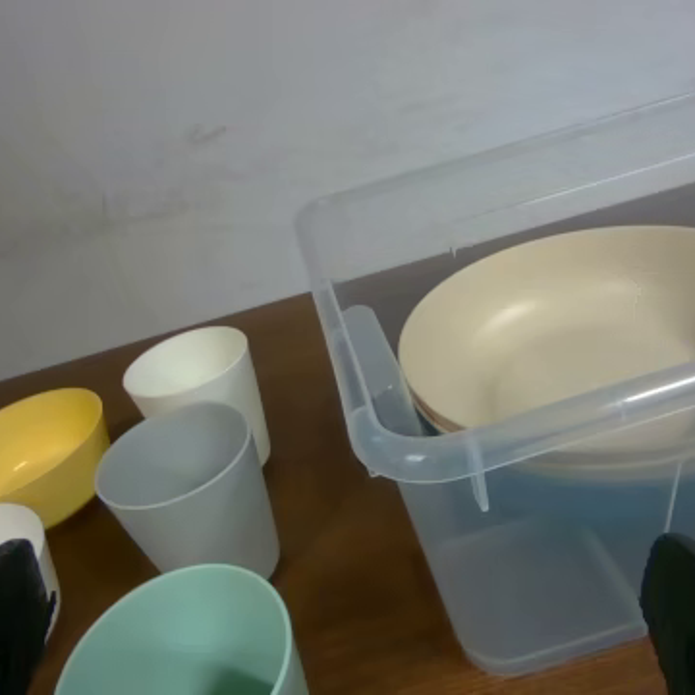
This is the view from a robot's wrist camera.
Which way should the beige bowl @ (591, 307) slide to reach the farther side edge of the photo, right or left?
A: right B: left
-> B
Sweeping your eyes across from the right edge, would the beige bowl @ (591, 307) be seen after or before the midpoint?
A: after B: before
-> B
